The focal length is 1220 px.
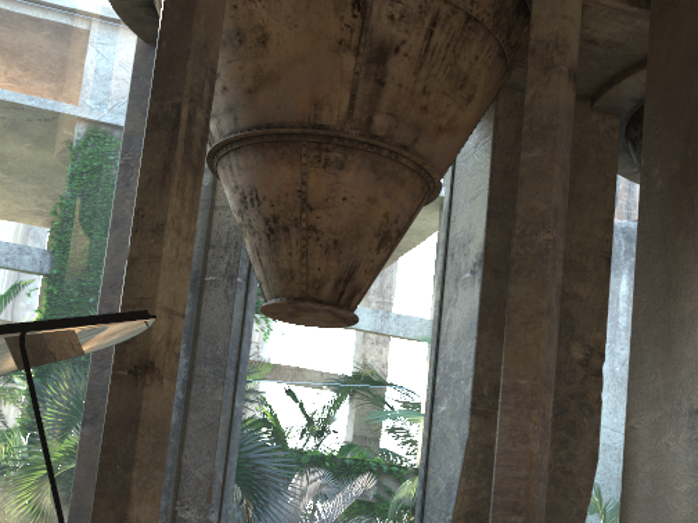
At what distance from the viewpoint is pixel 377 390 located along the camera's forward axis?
54.1 meters

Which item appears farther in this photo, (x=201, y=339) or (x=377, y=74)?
(x=201, y=339)

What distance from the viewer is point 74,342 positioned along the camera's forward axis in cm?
165

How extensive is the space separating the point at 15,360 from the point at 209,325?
35.8ft

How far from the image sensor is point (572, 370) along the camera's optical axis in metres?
11.4

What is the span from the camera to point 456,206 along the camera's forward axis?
12324mm

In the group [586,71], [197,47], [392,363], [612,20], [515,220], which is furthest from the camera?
[392,363]

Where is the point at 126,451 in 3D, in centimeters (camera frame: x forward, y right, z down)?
(788, -144, 123)

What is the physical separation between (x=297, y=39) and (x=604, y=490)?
41.4 metres

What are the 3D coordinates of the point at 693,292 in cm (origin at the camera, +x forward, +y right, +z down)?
(812, 232, 21)

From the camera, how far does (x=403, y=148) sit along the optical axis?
32.2ft

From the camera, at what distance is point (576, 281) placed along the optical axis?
11592mm

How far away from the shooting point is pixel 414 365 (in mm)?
26286

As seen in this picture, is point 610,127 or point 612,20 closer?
point 612,20

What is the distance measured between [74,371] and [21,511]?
779 cm

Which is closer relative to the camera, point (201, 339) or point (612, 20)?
point (612, 20)

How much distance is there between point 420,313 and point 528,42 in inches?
672

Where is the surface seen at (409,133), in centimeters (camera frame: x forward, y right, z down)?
(982, 48, -101)

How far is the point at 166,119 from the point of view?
8.55 meters

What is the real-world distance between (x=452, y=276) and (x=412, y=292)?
14.3 metres

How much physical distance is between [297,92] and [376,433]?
4452 cm

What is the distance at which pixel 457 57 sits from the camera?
32.4 feet

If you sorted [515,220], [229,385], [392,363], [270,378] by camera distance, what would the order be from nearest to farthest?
[515,220], [229,385], [392,363], [270,378]
